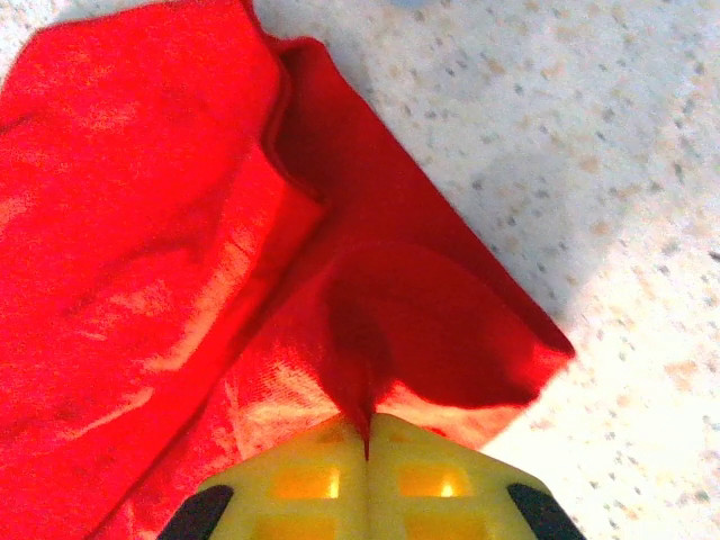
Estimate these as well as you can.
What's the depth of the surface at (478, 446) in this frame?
Around 13.7 centimetres
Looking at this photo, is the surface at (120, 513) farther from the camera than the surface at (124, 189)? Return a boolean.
True
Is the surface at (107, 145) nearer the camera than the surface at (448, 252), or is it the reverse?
The surface at (448, 252)
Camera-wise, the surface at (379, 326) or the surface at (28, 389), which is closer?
The surface at (379, 326)
